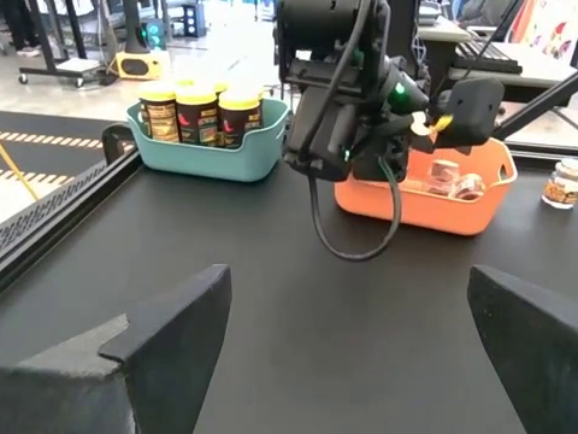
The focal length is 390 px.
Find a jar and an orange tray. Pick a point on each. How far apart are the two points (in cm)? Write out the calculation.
Jar: pixel (566, 182), depth ≈ 50.7 cm
Orange tray: pixel (432, 211), depth ≈ 43.9 cm
Offset in the image plane ≈ 20.1 cm
Depth offset = 50.7 - 43.9 = 6.8 cm
Distance = √(offset in the image plane² + depth offset²) = √(20.1² + 6.8²) = 21.2 cm
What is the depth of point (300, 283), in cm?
37.3
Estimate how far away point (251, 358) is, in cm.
29.8
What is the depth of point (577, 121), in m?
3.247
